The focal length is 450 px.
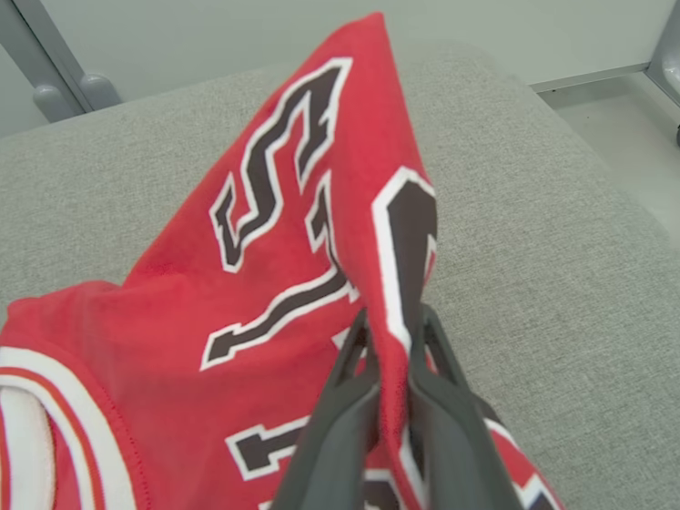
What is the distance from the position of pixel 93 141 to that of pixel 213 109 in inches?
3.50

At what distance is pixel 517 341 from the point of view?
216 mm

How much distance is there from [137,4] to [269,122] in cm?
60.8

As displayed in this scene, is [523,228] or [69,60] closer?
[523,228]

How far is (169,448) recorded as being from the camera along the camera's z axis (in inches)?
6.45

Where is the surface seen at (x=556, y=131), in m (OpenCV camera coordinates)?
(0.154, -0.088, 0.312)

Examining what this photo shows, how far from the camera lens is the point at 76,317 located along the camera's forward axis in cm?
20.4

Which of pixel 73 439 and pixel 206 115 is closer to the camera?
pixel 73 439

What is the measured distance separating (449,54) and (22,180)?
349mm

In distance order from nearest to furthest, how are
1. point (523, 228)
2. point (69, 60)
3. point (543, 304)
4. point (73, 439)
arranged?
point (73, 439)
point (543, 304)
point (523, 228)
point (69, 60)

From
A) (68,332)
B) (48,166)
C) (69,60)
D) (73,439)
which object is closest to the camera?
(73,439)

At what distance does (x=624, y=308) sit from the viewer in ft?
0.720

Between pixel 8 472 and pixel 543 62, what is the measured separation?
92.1 centimetres

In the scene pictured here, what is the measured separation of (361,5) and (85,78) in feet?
1.332

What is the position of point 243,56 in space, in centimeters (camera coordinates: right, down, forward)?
(-14.1, -29.5, 69.8)

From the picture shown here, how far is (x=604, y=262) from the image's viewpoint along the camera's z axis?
0.237 meters

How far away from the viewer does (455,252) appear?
0.252 metres

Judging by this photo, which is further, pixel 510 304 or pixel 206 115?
pixel 206 115

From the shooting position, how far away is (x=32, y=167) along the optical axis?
334 mm

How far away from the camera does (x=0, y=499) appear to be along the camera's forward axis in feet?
0.607

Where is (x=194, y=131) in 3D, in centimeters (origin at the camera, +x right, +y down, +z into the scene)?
(-10.5, -8.9, 34.1)

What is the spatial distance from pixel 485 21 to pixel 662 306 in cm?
67.5

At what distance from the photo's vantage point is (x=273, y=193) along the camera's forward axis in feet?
0.462
